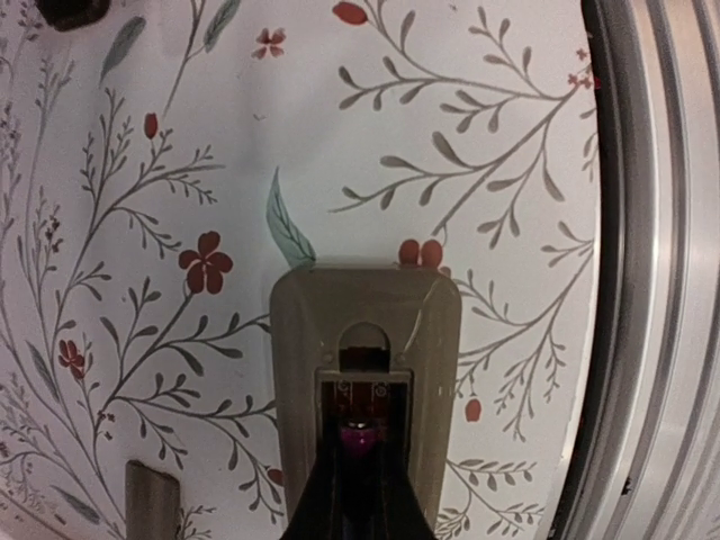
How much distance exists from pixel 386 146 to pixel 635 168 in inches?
3.37

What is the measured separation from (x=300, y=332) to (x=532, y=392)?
0.256 feet

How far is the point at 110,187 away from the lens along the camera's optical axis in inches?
4.21

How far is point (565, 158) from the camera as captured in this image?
101mm

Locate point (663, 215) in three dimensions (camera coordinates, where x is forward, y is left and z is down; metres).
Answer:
(0.102, -0.105, -0.017)

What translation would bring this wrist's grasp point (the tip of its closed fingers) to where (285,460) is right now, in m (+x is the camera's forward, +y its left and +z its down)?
(0.005, 0.021, 0.004)

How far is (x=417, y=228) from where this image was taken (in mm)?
106

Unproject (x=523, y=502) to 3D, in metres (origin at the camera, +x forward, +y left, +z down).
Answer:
(0.118, -0.064, 0.091)

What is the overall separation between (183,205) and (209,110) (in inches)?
1.16

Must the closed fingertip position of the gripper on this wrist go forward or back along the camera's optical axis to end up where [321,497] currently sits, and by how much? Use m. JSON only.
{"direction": "back", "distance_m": 0.027}

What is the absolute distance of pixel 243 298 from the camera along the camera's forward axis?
11.0 cm

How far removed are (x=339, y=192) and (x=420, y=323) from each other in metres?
0.04

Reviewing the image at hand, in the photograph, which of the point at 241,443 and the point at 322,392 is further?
the point at 241,443

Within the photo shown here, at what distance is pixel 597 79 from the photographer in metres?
0.10

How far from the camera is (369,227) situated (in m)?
0.11

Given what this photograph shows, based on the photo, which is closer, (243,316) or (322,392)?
(322,392)

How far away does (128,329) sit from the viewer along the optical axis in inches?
4.46

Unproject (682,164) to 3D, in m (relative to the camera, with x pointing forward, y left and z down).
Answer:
(0.099, -0.116, -0.036)

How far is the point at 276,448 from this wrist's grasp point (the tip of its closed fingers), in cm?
3.7

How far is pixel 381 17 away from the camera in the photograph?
0.10 metres

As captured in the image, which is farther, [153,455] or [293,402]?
[153,455]

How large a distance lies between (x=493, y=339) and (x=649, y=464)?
0.10m

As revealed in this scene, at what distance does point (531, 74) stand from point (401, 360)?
9.1 cm

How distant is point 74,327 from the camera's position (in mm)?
114

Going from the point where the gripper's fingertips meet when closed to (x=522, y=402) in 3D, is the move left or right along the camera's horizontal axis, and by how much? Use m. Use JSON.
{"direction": "right", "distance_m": 0.054}
